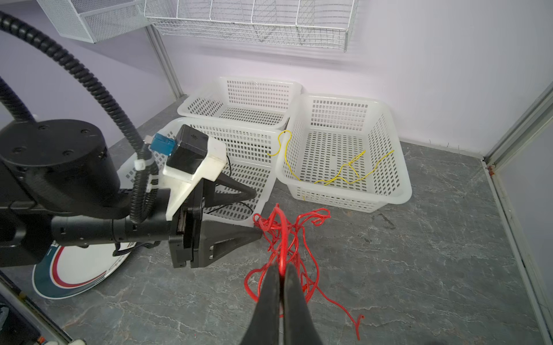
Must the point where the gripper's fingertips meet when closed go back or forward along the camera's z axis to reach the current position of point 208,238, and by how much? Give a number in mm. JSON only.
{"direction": "forward", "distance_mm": 117}

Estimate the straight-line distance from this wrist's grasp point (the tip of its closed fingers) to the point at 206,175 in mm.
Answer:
124

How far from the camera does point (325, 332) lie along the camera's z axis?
1.031 ft

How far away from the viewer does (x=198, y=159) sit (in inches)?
6.89

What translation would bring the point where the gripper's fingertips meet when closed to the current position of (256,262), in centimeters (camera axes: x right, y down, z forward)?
(-4.6, 13.1, 29.6)

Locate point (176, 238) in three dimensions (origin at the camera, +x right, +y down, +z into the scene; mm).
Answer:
(-109, 72, 204)

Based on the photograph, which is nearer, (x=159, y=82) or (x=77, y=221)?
(x=77, y=221)

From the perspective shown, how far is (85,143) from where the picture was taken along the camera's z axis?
0.167 metres

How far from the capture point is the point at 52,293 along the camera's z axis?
358mm

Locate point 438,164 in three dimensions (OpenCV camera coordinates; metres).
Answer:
(0.440, -0.005, 0.538)

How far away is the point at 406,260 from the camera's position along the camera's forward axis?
380mm

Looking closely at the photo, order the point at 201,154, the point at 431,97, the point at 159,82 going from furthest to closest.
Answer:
the point at 159,82
the point at 431,97
the point at 201,154

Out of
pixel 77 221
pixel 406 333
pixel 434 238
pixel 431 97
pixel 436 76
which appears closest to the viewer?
pixel 77 221

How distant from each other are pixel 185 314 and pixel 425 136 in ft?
2.481

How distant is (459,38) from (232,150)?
0.610 meters

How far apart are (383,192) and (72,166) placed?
0.487 metres

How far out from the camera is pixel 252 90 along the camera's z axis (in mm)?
733

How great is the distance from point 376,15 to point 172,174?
576mm

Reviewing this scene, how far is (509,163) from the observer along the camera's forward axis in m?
0.516

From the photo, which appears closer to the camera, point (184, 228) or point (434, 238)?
point (184, 228)

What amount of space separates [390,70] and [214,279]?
65.0 cm

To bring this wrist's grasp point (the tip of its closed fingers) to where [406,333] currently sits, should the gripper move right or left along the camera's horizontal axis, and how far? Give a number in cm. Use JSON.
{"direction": "right", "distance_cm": 20.3}

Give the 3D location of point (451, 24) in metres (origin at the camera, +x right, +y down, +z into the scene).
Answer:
(0.387, -0.300, 0.436)

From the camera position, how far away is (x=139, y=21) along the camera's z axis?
576mm

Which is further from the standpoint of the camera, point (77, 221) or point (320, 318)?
point (320, 318)

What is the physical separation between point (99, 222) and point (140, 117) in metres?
0.747

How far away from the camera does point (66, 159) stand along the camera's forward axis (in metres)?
0.152
